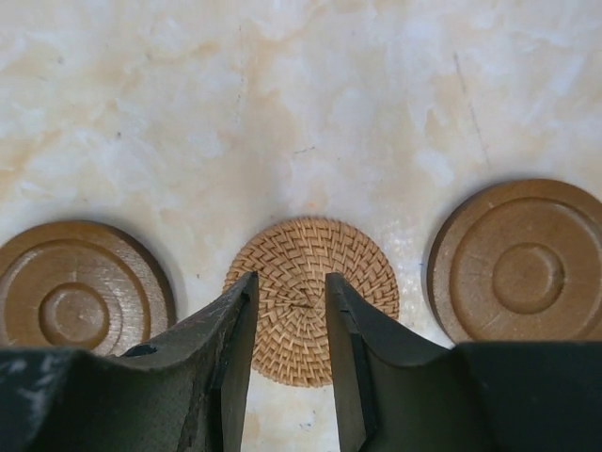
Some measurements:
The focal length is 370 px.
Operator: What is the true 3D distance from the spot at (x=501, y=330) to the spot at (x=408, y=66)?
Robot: Around 15.5 centimetres.
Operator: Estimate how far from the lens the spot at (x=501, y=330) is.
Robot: Estimated at 20.4 centimetres.
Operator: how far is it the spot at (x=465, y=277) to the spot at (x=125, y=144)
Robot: Around 20.2 centimetres, point to point.
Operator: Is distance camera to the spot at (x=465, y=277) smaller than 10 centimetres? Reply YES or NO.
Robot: NO
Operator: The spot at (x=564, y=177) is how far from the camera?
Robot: I'd estimate 20.5 centimetres.
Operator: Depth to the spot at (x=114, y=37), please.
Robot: Estimated at 20.0 centimetres.
